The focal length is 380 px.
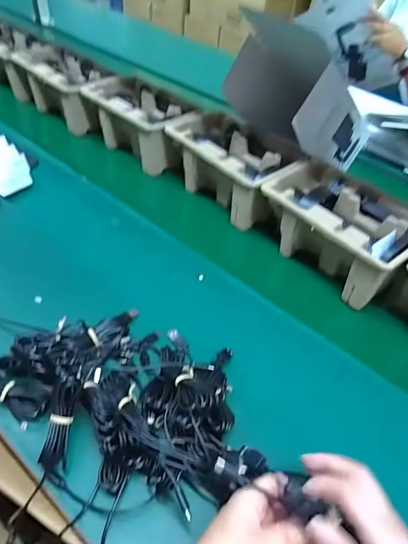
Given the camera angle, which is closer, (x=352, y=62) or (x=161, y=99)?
(x=161, y=99)

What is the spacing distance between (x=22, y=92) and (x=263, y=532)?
3.323ft

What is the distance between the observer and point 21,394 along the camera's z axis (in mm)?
414

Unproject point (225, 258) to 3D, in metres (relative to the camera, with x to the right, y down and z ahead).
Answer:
(0.039, -0.025, 0.699)

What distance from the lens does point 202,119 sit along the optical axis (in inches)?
28.03

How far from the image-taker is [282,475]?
334mm

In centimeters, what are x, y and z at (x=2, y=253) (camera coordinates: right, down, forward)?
(-34.1, -3.1, 63.6)

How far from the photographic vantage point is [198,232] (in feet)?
2.389

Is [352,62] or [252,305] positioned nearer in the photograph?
[252,305]

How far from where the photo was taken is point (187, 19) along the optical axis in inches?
81.89

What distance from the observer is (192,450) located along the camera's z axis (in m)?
0.365

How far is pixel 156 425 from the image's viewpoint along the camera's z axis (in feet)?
1.285

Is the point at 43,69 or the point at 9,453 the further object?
the point at 43,69

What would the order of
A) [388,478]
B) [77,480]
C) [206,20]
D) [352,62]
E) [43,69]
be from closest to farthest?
[77,480] → [388,478] → [43,69] → [352,62] → [206,20]

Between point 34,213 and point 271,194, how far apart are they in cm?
41.7

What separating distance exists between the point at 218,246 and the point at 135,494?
0.443 m

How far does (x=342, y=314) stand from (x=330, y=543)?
38.4 centimetres

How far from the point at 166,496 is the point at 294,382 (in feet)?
0.918

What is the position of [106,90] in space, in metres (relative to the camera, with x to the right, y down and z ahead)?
(-0.196, -0.364, 0.759)

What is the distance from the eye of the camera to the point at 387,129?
0.857m

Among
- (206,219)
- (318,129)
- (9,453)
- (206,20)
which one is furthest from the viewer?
(206,20)

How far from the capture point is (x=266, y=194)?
0.577 metres

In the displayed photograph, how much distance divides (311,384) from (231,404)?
5.17 inches
